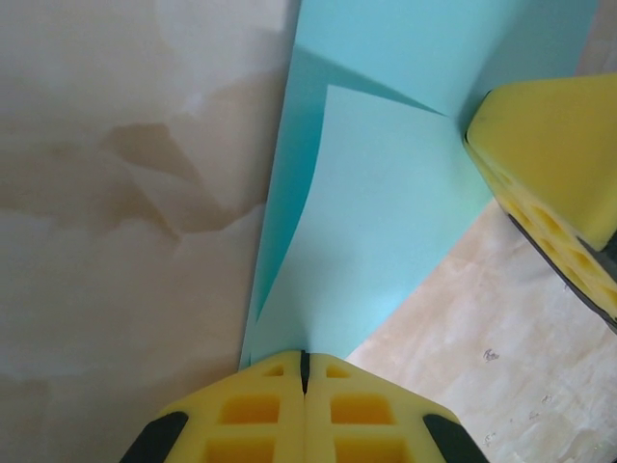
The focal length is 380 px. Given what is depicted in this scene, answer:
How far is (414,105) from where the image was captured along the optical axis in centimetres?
8.6

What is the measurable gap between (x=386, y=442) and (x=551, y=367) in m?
0.170

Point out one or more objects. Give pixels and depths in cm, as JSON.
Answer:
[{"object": "marbled counter", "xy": [125, 192], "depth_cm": 6.2}, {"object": "paper", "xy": [386, 223], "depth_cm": 9.3}]

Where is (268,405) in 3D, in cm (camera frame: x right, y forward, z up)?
(-0.6, 7.2, -3.2)

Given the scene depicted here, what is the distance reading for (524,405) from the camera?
0.182 meters

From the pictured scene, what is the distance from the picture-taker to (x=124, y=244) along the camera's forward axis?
0.212 ft

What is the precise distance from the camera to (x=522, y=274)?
138 millimetres

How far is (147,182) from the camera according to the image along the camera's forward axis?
6.3cm

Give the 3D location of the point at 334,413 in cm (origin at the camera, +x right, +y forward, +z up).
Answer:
(0.6, 7.2, -3.4)

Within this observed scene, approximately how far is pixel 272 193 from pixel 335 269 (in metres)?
0.026

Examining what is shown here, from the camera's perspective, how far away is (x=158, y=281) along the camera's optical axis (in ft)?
0.229

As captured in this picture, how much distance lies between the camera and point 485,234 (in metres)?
0.118

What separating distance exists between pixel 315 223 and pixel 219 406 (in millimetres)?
40

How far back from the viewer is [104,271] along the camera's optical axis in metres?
0.065

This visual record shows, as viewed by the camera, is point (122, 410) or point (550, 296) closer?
point (122, 410)

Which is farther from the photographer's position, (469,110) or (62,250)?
(469,110)

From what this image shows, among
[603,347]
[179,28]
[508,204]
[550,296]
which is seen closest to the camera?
[179,28]
